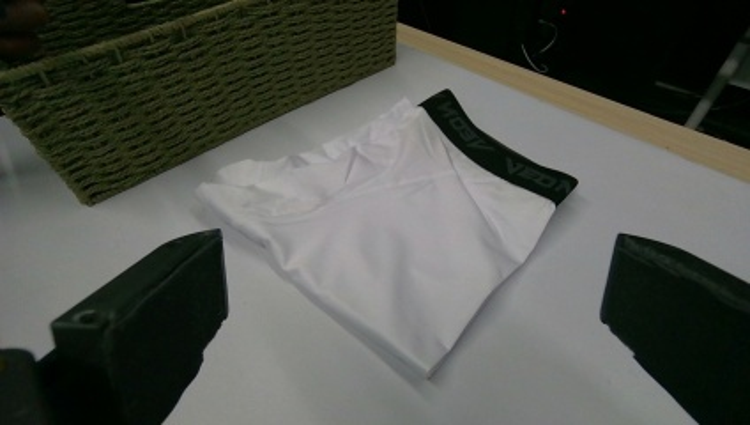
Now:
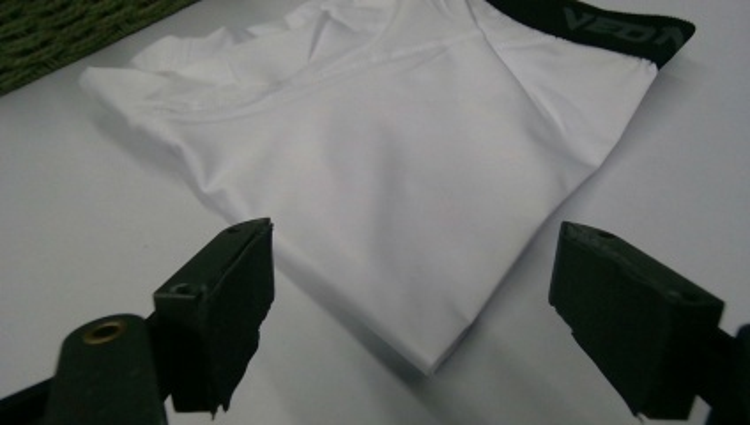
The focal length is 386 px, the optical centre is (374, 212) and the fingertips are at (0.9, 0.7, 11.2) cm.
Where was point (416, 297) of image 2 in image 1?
[419, 336]
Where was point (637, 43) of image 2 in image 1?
[546, 188]
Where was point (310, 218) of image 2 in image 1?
[354, 289]
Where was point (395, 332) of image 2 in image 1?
[407, 355]
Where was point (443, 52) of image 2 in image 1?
[431, 183]
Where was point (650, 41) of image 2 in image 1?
[552, 188]
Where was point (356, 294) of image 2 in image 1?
[385, 334]
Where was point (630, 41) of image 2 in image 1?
[542, 186]
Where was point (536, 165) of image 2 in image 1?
[485, 261]
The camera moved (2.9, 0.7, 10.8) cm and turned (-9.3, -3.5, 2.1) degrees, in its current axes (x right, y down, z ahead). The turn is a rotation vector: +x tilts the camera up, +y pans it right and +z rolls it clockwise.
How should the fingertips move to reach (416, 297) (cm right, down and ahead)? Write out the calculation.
In image 1: (419, 336)
Lens distortion: small, but the parallax is too slight for a reliable depth
Depth by eye ≈ 12.8 cm
Right of the camera = (x − centre x) × depth / focal length = (416 − 374) × 12.8 / 386 = 1.4 cm
Down from the camera = (y − centre y) × depth / focal length = (297 − 212) × 12.8 / 386 = 2.8 cm
Offset = (right, down, depth) − fingertips = (1.4, 2.8, 12.8) − (0.9, 0.7, 11.2) = (0.5, 2.1, 1.6) cm
If I closed now, would that point be between the fingertips? no
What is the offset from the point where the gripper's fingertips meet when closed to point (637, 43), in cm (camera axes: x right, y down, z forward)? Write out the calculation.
In image 1: (546, 188)
Lens distortion: small
With the camera's turn undone = (546, 188) rotated by (9.3, 3.5, -2.1) degrees = (578, 115)
Parallax in y = 115 − 43 = 72 px
Pixels from centre = 115 − 212 = -97 px
Depth = (focal length × move down − pixels from centre × move ahead) / parallax = (386 × 0.7 − (-97) × 10.8) / 72 = (270.2 − (-1047.6)) / 72 = 1317.8 / 72 = 18.3 cm
Right of the camera ≈ 12.6 cm
Down from the camera ≈ -8.1 cm
Offset = (right, down, depth) − fingertips = (12.6, -8.1, 18.3) − (0.9, 0.7, 11.2) = (11.7, -8.8, 7.1) cm
If I closed now, would that point be between the fingertips? no
